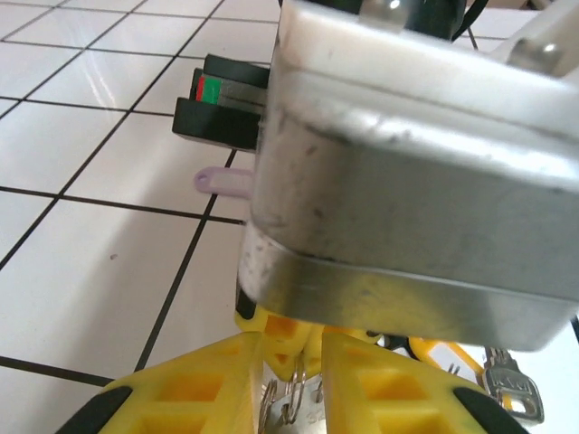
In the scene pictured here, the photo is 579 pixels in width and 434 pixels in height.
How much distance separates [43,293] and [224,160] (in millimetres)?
134

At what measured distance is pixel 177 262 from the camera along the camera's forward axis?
0.648 ft

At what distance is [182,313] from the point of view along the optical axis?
0.178 m

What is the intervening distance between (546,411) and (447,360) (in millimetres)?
41

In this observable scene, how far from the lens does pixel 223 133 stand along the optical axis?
89mm

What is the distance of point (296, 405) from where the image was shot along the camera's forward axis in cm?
14.8

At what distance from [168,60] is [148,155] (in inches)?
5.83

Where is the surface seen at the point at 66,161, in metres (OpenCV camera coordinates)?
(-0.158, -0.041, 0.254)

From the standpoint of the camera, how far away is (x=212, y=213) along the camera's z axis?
22.0cm

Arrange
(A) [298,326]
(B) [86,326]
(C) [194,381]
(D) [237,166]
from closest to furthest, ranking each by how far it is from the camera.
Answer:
(C) [194,381] → (A) [298,326] → (B) [86,326] → (D) [237,166]

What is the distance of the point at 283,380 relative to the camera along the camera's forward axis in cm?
12.6

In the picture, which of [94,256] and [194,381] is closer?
[194,381]

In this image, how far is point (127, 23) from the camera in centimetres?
41.4

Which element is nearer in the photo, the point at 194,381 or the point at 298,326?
the point at 194,381

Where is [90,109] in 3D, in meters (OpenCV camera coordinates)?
(-0.165, -0.091, 0.296)

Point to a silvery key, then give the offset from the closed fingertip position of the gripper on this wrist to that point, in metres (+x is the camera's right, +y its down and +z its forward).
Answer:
(513, 391), offset (0.095, 0.040, 0.058)

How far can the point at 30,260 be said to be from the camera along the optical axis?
0.650 ft

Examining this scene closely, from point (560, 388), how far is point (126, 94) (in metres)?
0.355
